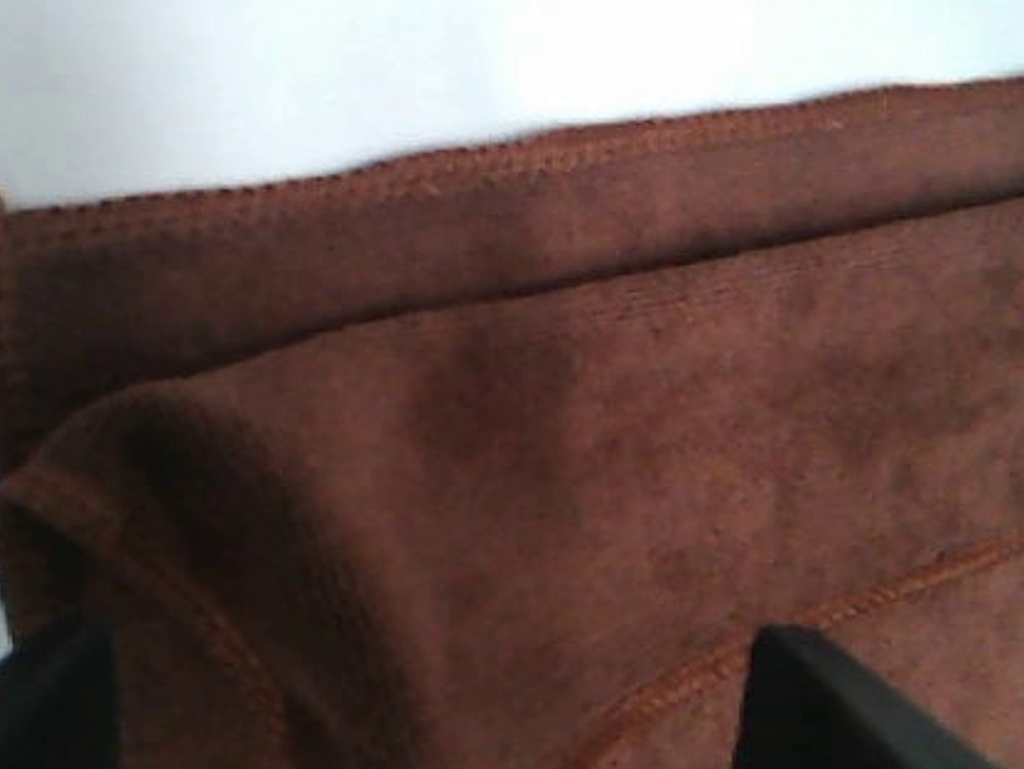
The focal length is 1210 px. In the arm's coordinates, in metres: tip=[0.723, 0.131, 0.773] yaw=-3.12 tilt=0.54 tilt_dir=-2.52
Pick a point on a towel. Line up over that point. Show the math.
Towel: at (637, 524)
Where the gripper would land: (271, 606)
Error right in the image ~ 0.059 m
Error up in the image ~ 0.007 m
Image right, in the arm's axes = (cos(yaw), sin(yaw)) = (cos(-3.12), sin(-3.12)) = (-1.000, -0.022)
Image up, in the arm's axes = (-sin(yaw), cos(yaw)) = (0.022, -1.000)
Move = error right * image right + error up * image up = 0.059 * (-1.000, -0.022) + 0.007 * (0.022, -1.000) = (-0.059, -0.008) m
New position = tip + move = (0.723, 0.131) + (-0.059, -0.008) = (0.664, 0.123) m
Distance to move = sqrt((-0.059)**2 + (-0.008)**2) = 0.060 m
Lined up before moving (within 0.02 m)? 0.060 >= 0.02, so no
